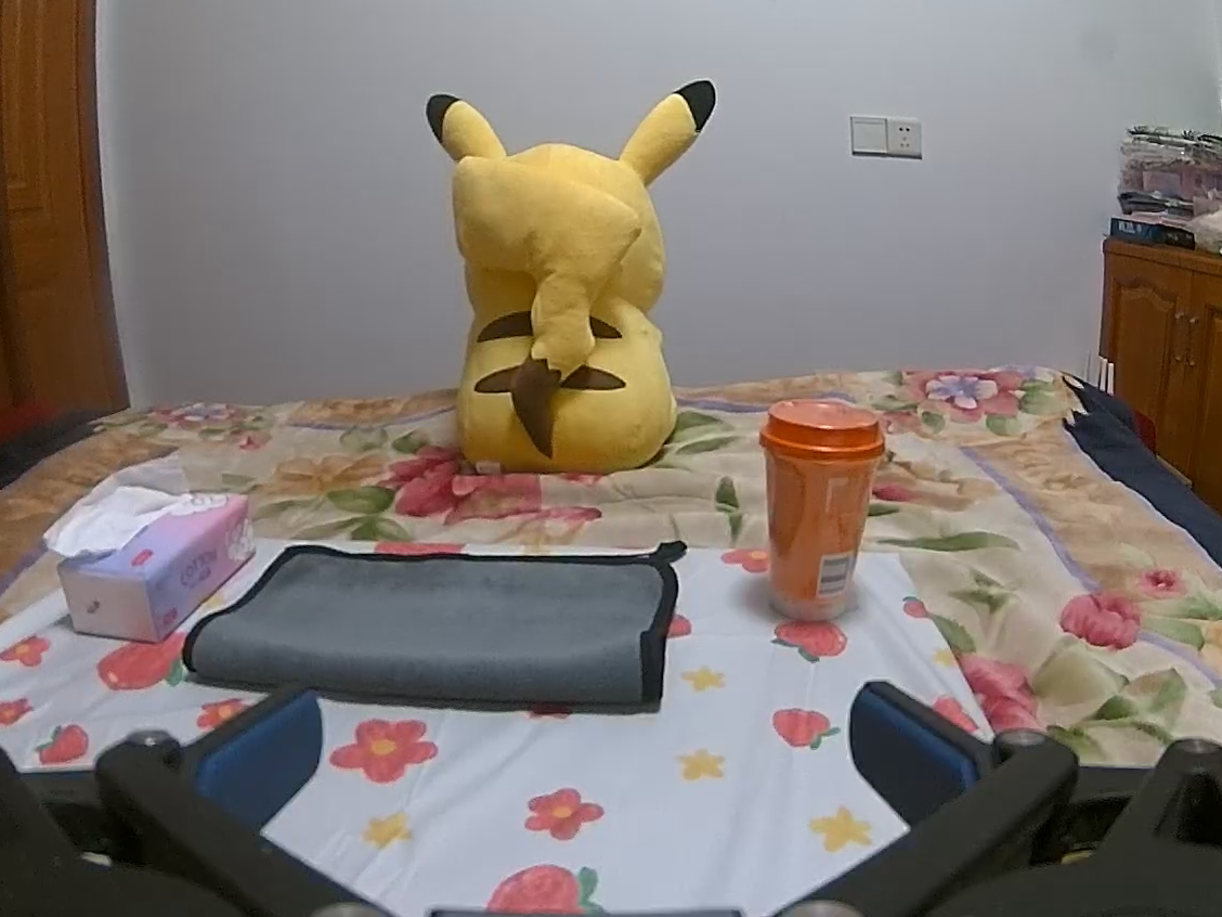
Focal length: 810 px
Side to side, the width of the orange cup at (823,449) is about 65 millimeters.
The maximum extent of the orange cup at (823,449) is roughly 146 millimeters.
The orange cup at (823,449) sits 476 millimeters from the camera.
Taking depth into account, the tissue box at (138,591) and the orange cup at (823,449) are 466 millimeters apart.
The yellow Pikachu plush at (564,385) lies at roughly 812 millimeters from the camera.
